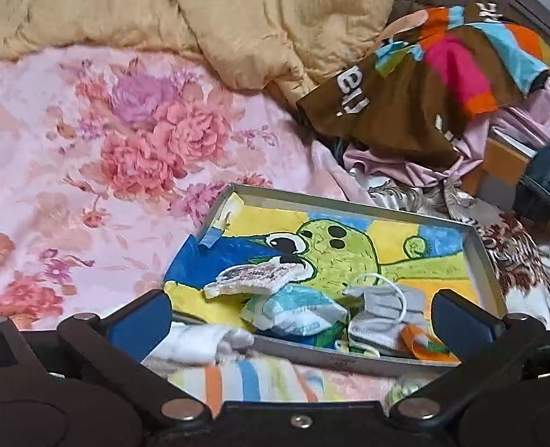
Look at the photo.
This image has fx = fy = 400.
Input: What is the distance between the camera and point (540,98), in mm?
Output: around 668 millimeters
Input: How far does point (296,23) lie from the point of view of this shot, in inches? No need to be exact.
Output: around 35 inches
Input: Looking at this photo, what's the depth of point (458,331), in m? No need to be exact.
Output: around 0.12 meters
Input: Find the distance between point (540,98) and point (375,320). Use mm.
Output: around 633 millimeters
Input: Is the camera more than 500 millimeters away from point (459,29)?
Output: yep
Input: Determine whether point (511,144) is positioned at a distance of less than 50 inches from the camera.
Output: yep
